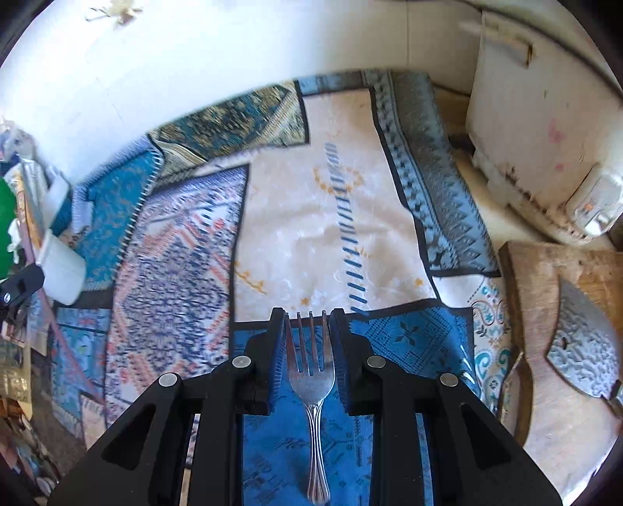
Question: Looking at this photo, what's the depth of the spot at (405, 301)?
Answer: about 16.7 centimetres

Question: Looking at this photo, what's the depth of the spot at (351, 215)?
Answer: about 21.5 centimetres

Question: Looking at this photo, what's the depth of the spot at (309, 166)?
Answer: about 25.8 centimetres

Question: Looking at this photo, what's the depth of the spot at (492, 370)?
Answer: about 13.1 centimetres

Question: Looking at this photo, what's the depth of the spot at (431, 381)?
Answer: about 6.6 centimetres

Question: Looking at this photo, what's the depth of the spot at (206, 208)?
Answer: about 25.4 centimetres

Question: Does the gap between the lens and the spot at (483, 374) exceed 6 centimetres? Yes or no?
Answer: yes

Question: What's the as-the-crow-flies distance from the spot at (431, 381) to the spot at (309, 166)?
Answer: about 24.3 centimetres

